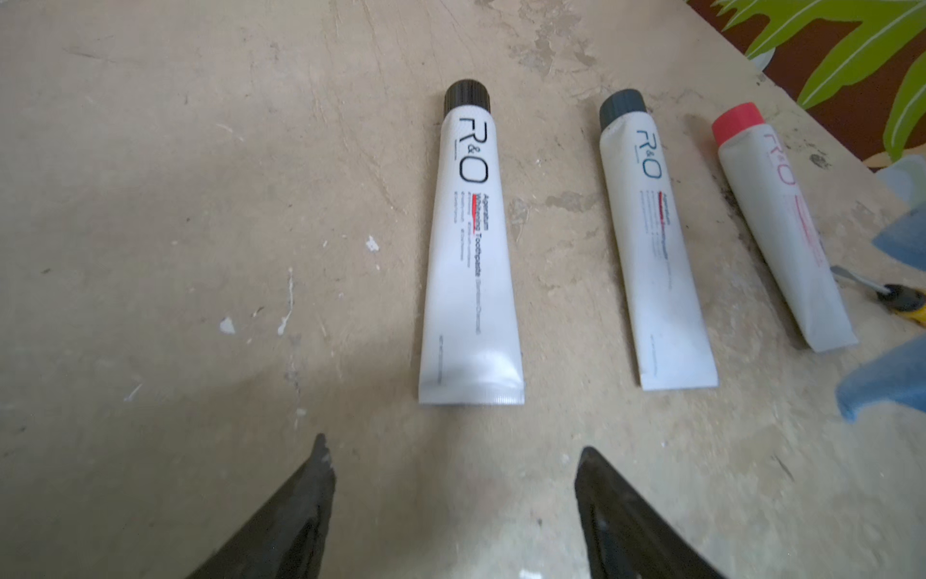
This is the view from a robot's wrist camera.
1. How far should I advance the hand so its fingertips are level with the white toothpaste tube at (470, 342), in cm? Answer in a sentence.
Only counting the approach direction, the white toothpaste tube at (470, 342) is forward of the fingertip plane by 5.9cm.
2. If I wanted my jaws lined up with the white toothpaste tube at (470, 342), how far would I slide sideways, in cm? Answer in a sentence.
The left/right displacement of the white toothpaste tube at (470, 342) relative to the tool tip is 0.5cm to the right.
